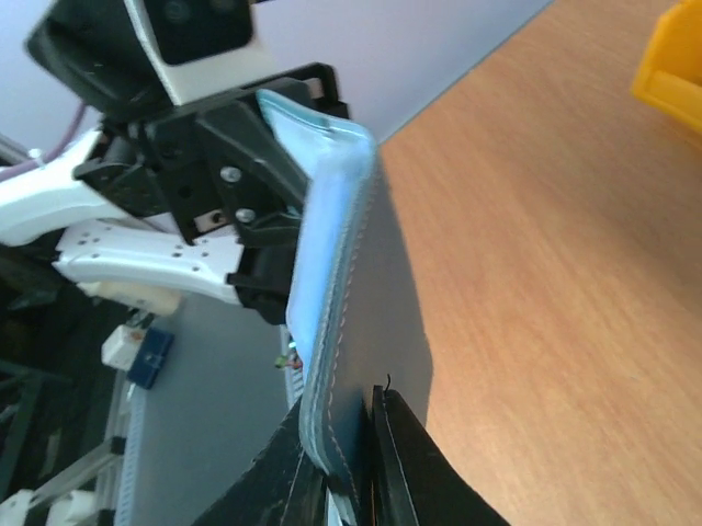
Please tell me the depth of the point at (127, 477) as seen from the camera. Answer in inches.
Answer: about 26.8in
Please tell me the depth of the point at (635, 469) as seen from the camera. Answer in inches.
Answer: about 11.5in
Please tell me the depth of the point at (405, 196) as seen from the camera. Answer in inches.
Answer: about 22.6in
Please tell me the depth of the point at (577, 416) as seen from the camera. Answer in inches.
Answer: about 12.9in
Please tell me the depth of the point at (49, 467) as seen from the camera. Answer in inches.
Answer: about 111.0in
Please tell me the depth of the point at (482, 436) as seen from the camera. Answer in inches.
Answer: about 14.5in
